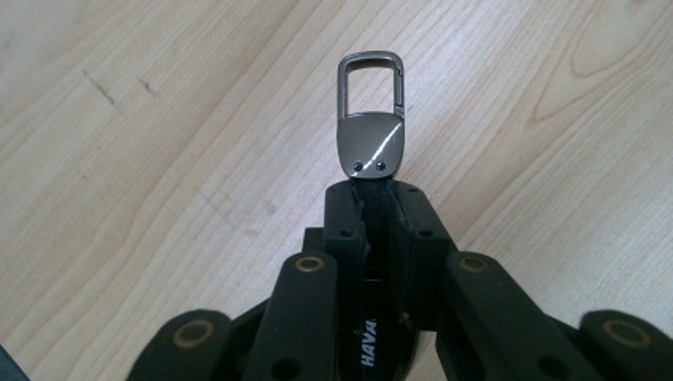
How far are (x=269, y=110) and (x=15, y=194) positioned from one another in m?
0.161

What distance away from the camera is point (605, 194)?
0.153 metres

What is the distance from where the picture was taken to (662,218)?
148 mm

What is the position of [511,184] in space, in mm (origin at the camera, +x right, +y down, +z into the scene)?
(81, -3, 159)

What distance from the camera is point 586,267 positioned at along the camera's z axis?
152mm

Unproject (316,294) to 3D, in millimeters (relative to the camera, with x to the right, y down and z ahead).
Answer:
(-4, 19, 64)

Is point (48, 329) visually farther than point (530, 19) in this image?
Yes

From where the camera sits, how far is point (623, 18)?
0.157 metres

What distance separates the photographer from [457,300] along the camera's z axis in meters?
0.067

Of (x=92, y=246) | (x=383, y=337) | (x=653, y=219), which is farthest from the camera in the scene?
(x=92, y=246)

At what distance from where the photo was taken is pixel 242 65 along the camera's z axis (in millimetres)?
184

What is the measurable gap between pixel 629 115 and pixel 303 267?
0.167 meters

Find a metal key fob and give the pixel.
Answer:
(372, 143)

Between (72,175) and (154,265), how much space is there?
2.89 inches

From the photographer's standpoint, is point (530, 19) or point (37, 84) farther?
point (37, 84)

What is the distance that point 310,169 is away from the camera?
0.175m

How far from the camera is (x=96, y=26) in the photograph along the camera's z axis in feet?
0.655

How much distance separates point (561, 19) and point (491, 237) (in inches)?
4.24
